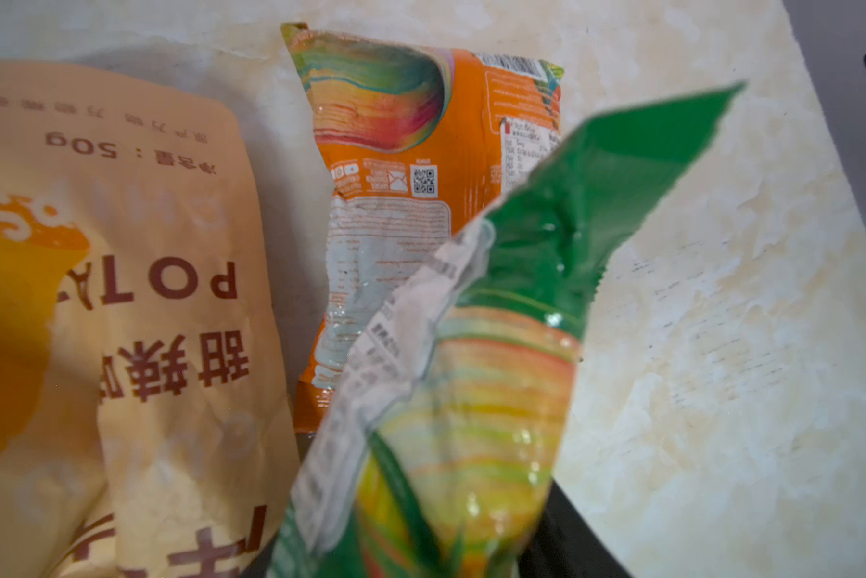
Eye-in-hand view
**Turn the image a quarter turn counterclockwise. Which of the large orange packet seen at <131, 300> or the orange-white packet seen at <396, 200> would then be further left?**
the orange-white packet

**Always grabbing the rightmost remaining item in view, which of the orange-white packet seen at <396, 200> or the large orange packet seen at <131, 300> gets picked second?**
the large orange packet

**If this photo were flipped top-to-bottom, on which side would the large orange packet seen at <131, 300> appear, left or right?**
left

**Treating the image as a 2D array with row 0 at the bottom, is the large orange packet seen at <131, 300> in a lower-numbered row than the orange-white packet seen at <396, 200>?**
yes

